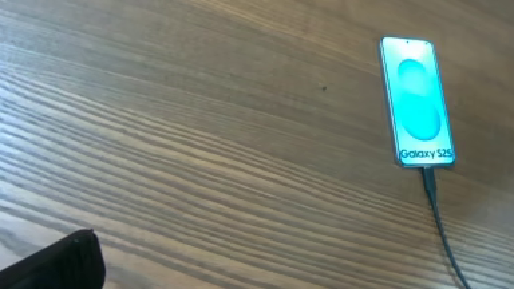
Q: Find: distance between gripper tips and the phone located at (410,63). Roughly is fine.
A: 41 centimeters
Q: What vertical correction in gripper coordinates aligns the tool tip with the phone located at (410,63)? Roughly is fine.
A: 10 centimeters down
